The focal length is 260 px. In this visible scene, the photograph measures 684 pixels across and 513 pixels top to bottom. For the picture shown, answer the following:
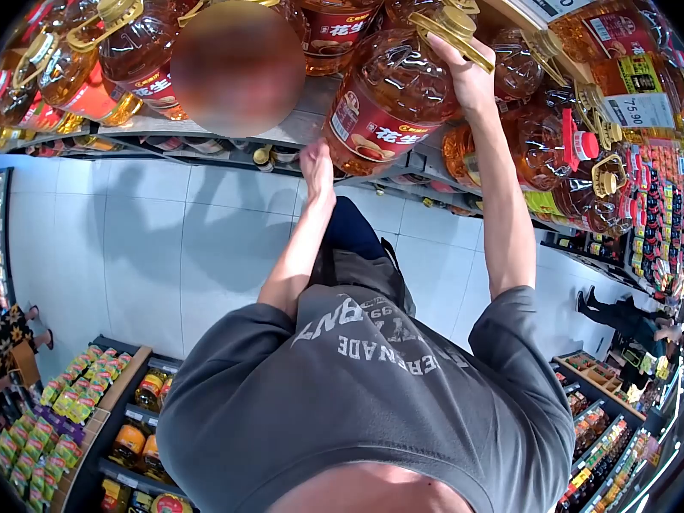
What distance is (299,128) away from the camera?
483mm

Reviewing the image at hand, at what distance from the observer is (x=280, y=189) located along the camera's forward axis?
1332 millimetres

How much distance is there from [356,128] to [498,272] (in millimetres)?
274

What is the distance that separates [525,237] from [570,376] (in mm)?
3317

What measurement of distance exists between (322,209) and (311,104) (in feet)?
0.819

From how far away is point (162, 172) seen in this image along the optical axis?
1181mm

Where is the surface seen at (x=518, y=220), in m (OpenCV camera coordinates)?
(0.214, -0.046, 0.264)

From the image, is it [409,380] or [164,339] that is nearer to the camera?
[409,380]

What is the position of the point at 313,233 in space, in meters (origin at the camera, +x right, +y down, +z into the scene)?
(-0.046, -0.036, 0.416)

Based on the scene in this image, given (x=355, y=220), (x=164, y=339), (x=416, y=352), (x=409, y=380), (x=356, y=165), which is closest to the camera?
(x=409, y=380)

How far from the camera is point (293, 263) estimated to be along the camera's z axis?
0.401 meters

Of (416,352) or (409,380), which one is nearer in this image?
(409,380)

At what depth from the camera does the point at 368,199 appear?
1.405 m

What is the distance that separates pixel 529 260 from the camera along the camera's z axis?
0.884ft

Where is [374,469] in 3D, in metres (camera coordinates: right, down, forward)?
(0.020, 0.132, 0.122)

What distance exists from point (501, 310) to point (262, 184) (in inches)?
49.77

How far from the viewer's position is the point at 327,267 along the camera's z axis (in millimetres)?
505

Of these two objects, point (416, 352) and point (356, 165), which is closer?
point (416, 352)

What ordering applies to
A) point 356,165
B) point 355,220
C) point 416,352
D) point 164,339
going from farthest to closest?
point 164,339 > point 355,220 > point 356,165 > point 416,352

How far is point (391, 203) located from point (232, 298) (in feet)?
3.405

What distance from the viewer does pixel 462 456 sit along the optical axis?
0.130 metres

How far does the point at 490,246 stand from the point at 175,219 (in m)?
1.481

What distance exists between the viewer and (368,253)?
2.090 feet
